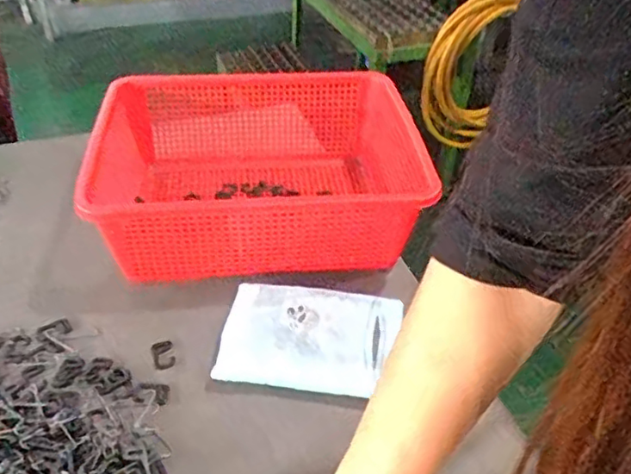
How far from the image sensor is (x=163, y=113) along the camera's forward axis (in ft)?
2.48

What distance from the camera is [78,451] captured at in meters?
0.45

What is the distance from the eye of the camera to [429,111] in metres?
1.57

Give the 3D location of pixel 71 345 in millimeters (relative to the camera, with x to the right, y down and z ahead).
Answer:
(-229, 101, 556)

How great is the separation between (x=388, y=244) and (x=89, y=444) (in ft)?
1.10

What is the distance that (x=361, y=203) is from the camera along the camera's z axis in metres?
0.57

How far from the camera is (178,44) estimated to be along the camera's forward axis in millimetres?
2681

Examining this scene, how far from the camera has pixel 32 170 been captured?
0.76m

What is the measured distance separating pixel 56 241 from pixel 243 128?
277 millimetres

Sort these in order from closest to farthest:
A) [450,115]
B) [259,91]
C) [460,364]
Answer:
1. [460,364]
2. [259,91]
3. [450,115]

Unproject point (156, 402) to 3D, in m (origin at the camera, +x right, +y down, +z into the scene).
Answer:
(-0.136, 0.142, 0.509)

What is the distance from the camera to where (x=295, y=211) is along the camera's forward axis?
0.56 m

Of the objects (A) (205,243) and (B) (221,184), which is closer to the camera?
(A) (205,243)

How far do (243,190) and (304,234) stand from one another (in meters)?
0.19

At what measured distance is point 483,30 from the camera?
1543 mm

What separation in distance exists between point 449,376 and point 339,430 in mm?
169

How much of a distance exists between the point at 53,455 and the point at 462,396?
30.2 centimetres

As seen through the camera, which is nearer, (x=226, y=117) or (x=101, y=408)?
(x=101, y=408)

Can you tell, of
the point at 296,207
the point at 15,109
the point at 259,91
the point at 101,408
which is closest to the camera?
the point at 101,408

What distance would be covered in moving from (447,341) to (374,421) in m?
0.07

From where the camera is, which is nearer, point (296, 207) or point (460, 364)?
point (460, 364)

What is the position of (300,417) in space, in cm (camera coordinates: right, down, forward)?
(-1.3, 14.9, 49.4)

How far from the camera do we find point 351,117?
2.609ft
